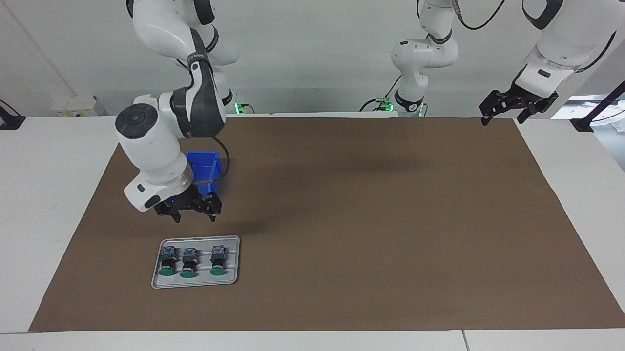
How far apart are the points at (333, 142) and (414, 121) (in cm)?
35.8
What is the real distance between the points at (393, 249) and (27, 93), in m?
2.284
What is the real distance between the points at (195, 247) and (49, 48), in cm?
153.9
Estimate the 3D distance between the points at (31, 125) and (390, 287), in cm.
146.3
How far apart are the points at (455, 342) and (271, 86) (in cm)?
159.1
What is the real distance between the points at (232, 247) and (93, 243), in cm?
42.0
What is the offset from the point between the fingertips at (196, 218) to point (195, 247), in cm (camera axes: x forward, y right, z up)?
13.3, -5.3, -10.6
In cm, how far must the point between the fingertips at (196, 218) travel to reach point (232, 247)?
18.5
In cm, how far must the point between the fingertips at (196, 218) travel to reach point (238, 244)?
19.1
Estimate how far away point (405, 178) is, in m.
1.073
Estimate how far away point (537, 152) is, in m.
1.162
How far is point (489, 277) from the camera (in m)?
0.873
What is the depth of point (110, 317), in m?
0.791
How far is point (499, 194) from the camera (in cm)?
104.4
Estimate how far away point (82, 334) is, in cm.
76.8
